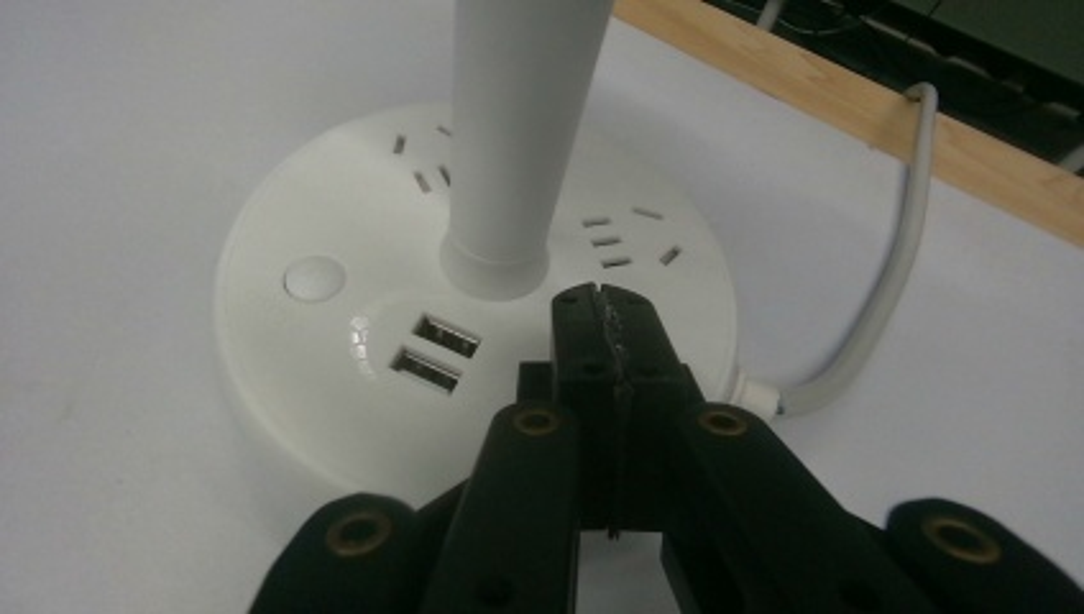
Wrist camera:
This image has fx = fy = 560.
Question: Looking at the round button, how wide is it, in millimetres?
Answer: About 12 millimetres.

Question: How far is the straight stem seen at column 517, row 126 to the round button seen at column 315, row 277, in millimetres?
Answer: About 57 millimetres.

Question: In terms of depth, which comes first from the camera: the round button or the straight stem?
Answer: The straight stem.

